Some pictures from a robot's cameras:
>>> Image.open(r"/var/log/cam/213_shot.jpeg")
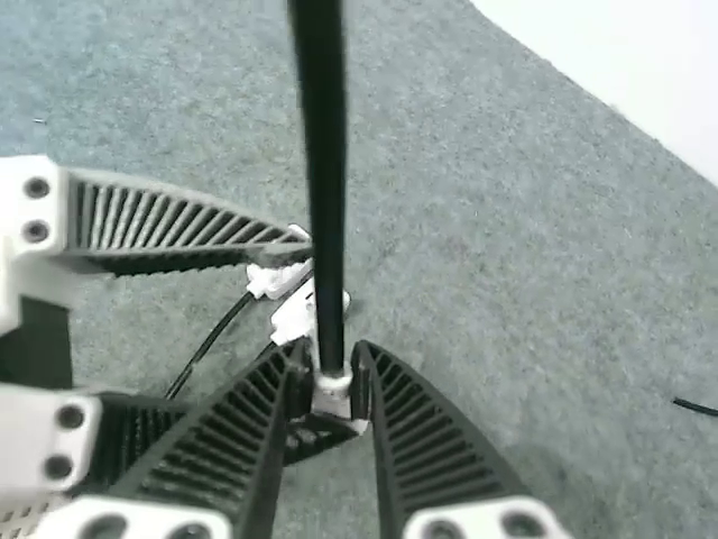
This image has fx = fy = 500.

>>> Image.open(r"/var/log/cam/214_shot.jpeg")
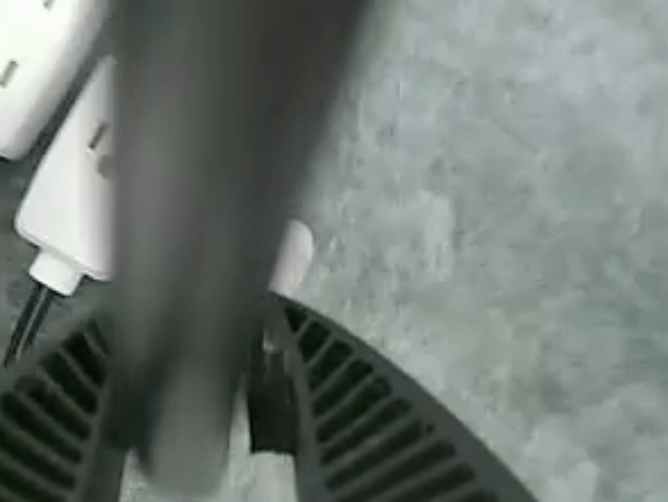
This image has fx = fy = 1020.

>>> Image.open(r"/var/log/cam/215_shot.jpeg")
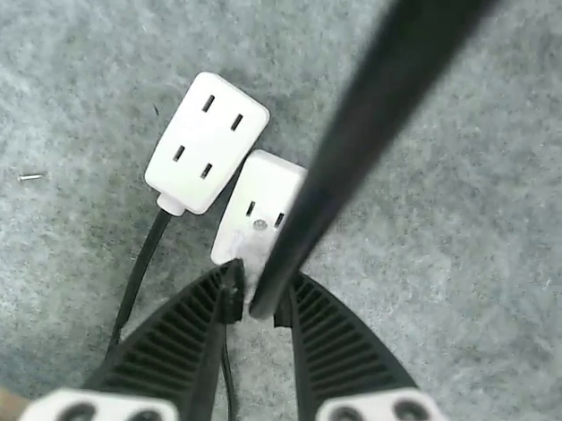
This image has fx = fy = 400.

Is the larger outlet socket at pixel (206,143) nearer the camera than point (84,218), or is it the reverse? The larger outlet socket at pixel (206,143).
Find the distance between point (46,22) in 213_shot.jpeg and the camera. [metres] ~0.430m.
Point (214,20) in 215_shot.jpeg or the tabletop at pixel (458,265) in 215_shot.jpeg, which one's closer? Point (214,20) in 215_shot.jpeg.
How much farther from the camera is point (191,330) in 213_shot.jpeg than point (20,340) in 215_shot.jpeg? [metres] 0.136m.
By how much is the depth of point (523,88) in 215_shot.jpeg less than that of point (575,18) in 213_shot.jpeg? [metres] 0.273m.
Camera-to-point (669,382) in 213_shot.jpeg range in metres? ~0.348m.
